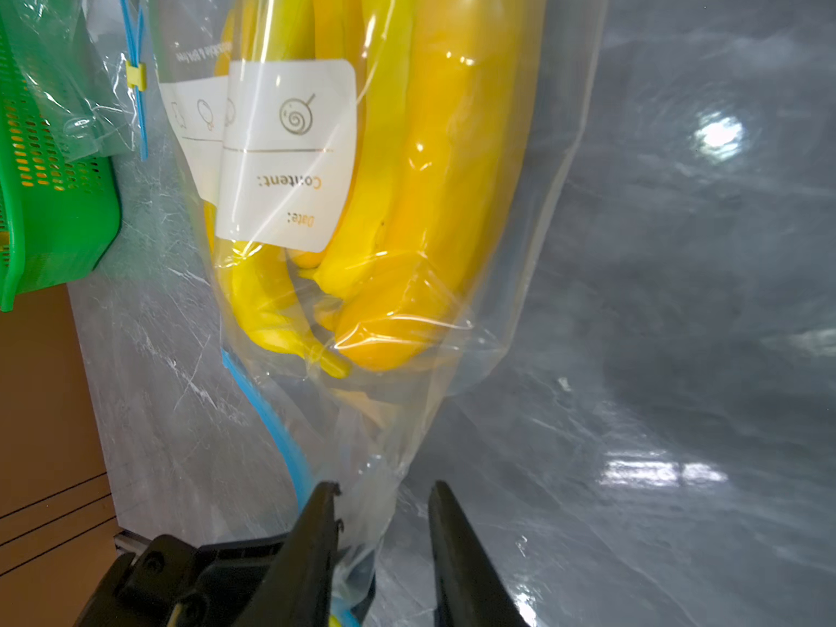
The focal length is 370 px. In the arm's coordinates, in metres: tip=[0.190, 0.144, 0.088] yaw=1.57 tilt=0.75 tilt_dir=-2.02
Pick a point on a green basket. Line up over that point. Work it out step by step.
Green basket: pixel (43, 199)
Where the gripper would land: (503, 398)
Error right in the image ≈ -0.438 m
Error up in the image ≈ 0.088 m
Image right, in the arm's axes = (cos(yaw), sin(yaw)) = (cos(1.57), sin(1.57)) = (0.001, 1.000)
Image up, in the arm's axes = (-sin(yaw), cos(yaw)) = (-1.000, 0.001)
Move = error right * image right + error up * image up = -0.438 * (0.001, 1.000) + 0.088 * (-1.000, 0.001) = (-0.088, -0.438) m
New position = tip + move = (0.190, 0.144) + (-0.088, -0.438) = (0.102, -0.294) m
Distance to move = sqrt((-0.088)^2 + (-0.438)^2) = 0.447 m
Lined up already (within 0.02 m)? 0.447 >= 0.02, so no
